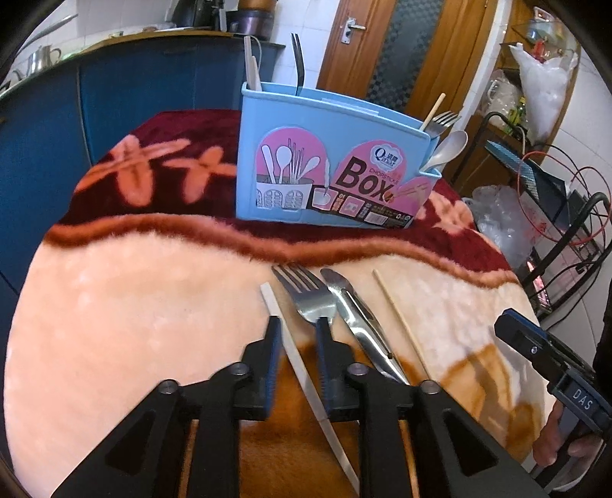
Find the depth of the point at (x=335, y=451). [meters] 0.093 meters
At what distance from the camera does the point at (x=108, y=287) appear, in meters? 0.121 meters
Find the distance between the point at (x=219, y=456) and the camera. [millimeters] 42 millimeters
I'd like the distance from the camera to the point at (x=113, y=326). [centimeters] 10.7 centimeters
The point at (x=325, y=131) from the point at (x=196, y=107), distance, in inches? 34.3 inches
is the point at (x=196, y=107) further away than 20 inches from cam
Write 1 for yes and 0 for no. 1
